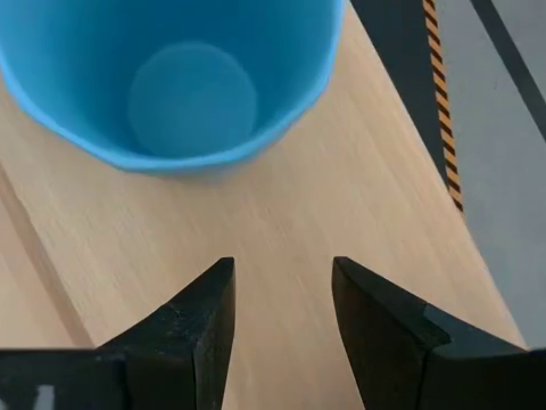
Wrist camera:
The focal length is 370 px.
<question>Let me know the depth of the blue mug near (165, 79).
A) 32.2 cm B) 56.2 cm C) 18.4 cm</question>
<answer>C) 18.4 cm</answer>
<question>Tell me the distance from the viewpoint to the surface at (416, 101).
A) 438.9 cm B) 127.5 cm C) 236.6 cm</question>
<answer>B) 127.5 cm</answer>
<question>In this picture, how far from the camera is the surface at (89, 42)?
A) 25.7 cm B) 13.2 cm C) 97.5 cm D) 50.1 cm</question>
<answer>B) 13.2 cm</answer>
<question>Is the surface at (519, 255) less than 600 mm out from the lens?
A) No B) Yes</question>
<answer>A) No</answer>
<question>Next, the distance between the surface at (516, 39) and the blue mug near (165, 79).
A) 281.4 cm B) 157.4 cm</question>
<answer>B) 157.4 cm</answer>
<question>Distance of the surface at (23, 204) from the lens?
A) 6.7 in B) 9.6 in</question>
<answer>A) 6.7 in</answer>
